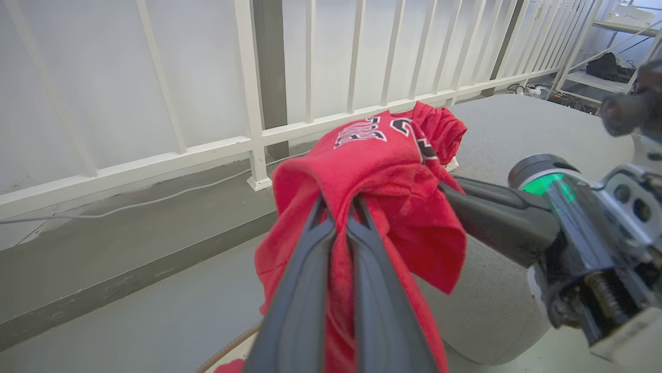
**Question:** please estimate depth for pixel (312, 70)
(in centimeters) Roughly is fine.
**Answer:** 79 centimeters

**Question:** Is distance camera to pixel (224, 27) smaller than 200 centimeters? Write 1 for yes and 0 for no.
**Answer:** 1

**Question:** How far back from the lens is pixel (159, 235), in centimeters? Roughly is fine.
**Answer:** 67 centimeters

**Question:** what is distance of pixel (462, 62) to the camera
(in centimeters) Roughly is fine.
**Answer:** 133 centimeters

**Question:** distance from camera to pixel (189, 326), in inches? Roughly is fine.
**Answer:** 22 inches

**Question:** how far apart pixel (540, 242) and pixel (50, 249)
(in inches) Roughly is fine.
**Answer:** 38 inches

